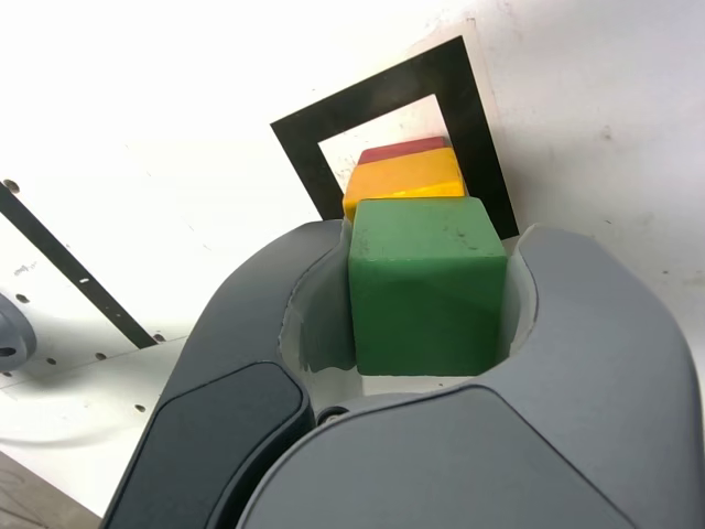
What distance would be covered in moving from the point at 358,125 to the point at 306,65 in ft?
0.118

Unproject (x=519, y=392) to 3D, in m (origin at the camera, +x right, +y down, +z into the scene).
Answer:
(0.024, 0.018, 0.061)

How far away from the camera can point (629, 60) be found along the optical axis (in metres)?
0.179

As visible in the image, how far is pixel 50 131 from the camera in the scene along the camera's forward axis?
0.232 metres

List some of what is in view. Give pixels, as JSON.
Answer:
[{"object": "green cube", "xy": [424, 281]}]

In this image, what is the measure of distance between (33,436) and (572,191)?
53.7cm

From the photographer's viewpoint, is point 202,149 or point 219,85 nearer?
point 219,85

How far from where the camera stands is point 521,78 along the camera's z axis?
189 mm

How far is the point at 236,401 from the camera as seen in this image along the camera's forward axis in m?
0.069

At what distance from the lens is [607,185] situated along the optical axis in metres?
0.211

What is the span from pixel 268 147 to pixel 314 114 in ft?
0.101

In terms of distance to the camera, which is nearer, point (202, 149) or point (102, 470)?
point (202, 149)

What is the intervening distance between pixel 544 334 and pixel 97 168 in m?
0.254

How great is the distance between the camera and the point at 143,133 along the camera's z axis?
0.226 meters

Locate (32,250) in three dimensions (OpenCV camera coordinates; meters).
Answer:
(-0.212, -0.010, 0.285)

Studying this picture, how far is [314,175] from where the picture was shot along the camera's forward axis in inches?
8.99

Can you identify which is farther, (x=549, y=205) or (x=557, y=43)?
(x=549, y=205)

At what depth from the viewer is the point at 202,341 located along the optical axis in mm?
81
